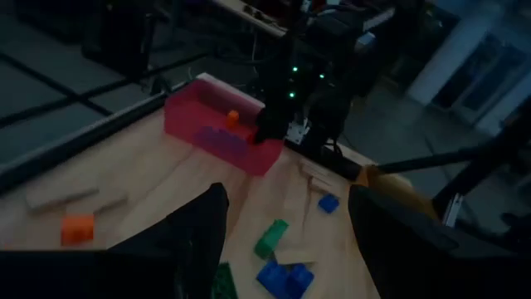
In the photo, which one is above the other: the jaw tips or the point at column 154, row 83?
the point at column 154, row 83
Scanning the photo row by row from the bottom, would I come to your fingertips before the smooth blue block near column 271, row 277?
no
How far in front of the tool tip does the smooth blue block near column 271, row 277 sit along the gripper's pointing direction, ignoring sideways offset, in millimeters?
195 mm
